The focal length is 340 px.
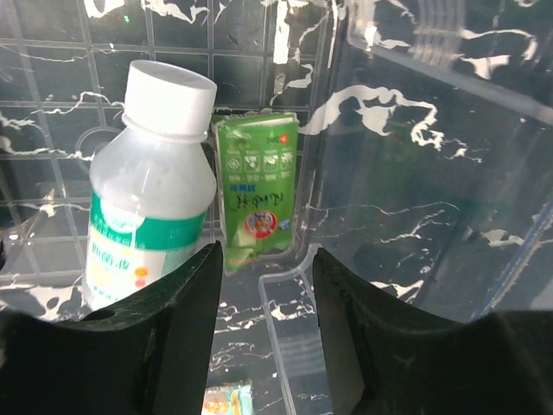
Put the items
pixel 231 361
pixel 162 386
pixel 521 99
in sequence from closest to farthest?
pixel 162 386
pixel 521 99
pixel 231 361

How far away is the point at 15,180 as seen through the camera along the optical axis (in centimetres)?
14.4

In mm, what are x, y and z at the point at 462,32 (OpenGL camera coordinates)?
(87, 80, -151)

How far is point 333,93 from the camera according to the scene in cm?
15.4

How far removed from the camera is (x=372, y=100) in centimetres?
16.0

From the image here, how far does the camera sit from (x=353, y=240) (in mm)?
208

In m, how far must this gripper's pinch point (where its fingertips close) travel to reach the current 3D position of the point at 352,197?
0.067

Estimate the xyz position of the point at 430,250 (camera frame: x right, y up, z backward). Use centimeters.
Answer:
(10.9, -2.7, -22.9)

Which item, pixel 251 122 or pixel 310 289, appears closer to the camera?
pixel 251 122

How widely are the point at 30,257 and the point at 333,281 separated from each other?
0.498 ft

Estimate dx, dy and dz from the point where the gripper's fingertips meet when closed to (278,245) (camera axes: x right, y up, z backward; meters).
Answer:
(0.006, 0.001, -0.020)

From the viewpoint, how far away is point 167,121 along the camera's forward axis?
0.108 m

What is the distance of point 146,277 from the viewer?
0.128m

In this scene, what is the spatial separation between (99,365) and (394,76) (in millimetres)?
158

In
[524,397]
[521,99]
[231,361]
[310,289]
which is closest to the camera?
[524,397]

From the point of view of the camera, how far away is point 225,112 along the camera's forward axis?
0.148 m

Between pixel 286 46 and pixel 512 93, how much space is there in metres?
0.125

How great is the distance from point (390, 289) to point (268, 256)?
10.2 cm

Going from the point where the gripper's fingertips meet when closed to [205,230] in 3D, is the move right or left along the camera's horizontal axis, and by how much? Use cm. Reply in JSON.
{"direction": "left", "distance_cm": 3.2}

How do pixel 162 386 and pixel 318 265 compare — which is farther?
pixel 318 265

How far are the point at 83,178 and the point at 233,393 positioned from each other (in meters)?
0.193

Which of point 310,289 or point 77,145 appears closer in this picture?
point 77,145

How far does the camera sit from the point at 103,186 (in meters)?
0.113

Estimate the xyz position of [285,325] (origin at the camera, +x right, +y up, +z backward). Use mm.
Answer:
(11, -81, -239)

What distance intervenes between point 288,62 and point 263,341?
0.616 ft

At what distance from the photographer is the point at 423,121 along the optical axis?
17.2 cm

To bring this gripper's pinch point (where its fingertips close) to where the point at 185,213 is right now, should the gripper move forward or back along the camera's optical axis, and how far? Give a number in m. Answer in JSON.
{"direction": "back", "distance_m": 0.029}
